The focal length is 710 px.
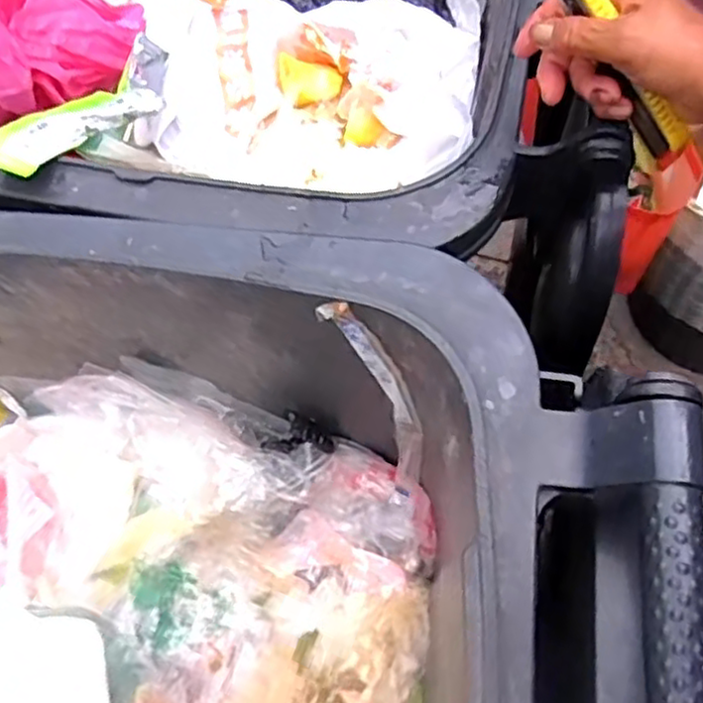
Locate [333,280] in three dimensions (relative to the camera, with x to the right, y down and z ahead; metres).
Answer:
(-0.009, -0.038, 0.377)

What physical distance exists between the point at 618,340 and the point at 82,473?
1031 mm

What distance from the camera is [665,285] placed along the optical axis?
119.6 cm

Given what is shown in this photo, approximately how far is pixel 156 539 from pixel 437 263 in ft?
1.286

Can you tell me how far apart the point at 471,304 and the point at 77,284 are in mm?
236

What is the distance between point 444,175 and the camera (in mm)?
435

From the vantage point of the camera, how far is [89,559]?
65.8 cm

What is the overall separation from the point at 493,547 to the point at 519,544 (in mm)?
14

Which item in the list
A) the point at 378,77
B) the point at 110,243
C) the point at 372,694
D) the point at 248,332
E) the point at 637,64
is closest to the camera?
the point at 637,64

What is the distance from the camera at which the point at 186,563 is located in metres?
0.634

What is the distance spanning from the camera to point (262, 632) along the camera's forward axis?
0.636 meters

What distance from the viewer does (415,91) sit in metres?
0.569

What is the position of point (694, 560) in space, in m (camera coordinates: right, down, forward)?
(0.138, 0.083, 0.288)

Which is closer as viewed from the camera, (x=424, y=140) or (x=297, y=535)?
(x=424, y=140)

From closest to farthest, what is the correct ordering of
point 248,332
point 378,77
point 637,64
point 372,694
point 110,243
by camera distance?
1. point 637,64
2. point 110,243
3. point 248,332
4. point 372,694
5. point 378,77

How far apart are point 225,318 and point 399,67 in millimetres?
289

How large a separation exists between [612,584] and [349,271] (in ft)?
0.689

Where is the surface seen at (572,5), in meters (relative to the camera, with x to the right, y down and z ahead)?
(0.122, -0.191, 0.377)

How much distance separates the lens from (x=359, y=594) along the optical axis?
61.1 centimetres

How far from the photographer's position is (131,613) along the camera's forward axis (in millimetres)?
630

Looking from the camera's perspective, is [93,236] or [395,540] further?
[395,540]

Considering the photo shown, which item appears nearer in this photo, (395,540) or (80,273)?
(80,273)

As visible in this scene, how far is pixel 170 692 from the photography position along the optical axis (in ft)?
2.059
